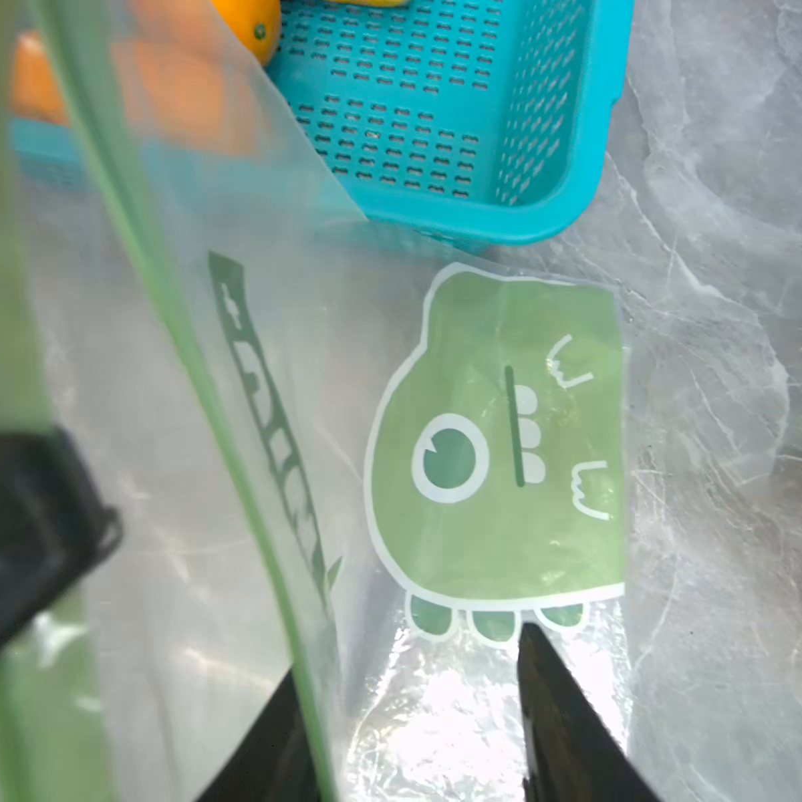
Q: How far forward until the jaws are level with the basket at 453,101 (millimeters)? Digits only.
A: 270
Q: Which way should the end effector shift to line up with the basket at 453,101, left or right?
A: right
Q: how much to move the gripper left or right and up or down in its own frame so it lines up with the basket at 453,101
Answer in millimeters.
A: 13 to the right and 114 up
